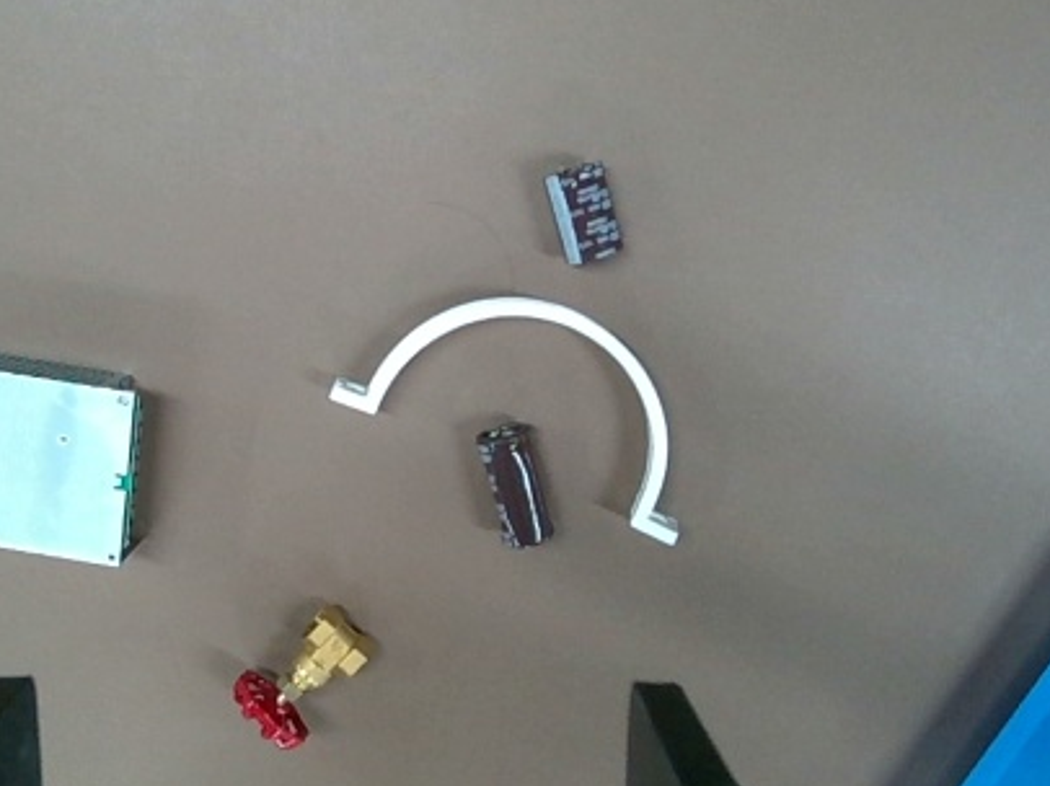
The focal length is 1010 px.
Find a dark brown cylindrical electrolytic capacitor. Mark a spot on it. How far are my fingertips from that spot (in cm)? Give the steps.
Where the fingertips would meet: pixel (333, 736), depth ≈ 16.4 cm
Dark brown cylindrical electrolytic capacitor: pixel (505, 448), depth ≈ 52.5 cm
Forward = object depth - fingertip depth = 52.5 - 16.4 = 36.1 cm
Right of the fingertips ≈ 6.7 cm
Down from the fingertips ≈ -1.5 cm
Straight-line distance = √(forward² + right² + down²) = √(36.1² + 6.7² + (-1.5)²) = 36.7 cm
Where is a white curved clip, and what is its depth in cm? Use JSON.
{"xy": [650, 520], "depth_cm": 52.6}
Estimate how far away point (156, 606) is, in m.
0.582
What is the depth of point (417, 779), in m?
0.591
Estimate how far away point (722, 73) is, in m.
0.503
